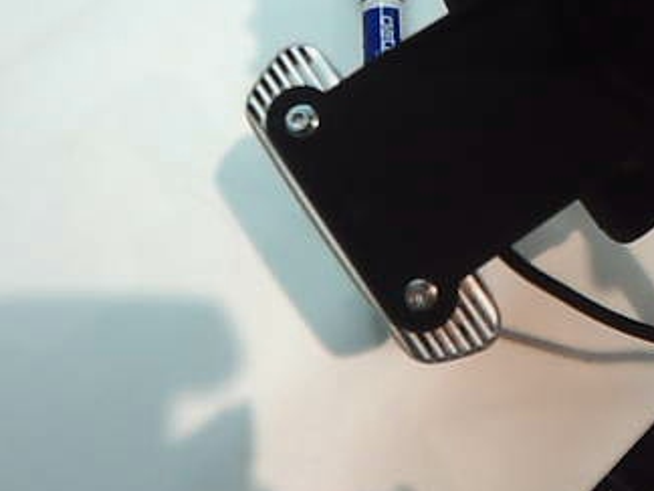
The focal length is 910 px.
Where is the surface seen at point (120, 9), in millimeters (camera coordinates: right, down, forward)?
(-71, -82, 328)

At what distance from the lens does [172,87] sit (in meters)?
0.324

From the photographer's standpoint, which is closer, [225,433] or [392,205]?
[392,205]

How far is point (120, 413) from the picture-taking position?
0.305m

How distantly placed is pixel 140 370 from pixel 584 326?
5.88 inches

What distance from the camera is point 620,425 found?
0.312 metres

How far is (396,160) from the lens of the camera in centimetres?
18.9

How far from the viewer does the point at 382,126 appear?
0.190m

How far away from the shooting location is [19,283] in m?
0.310

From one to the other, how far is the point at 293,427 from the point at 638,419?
0.389ft

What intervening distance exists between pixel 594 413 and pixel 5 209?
0.206 m

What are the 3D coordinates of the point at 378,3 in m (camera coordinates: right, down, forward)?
(0.017, -0.085, 0.316)

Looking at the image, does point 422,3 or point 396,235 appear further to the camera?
point 422,3

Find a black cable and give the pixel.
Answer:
[652, 336]

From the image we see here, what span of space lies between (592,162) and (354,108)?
0.178 feet

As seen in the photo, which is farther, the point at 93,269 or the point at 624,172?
the point at 93,269

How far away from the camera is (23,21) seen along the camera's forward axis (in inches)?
12.79

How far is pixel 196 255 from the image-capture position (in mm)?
315
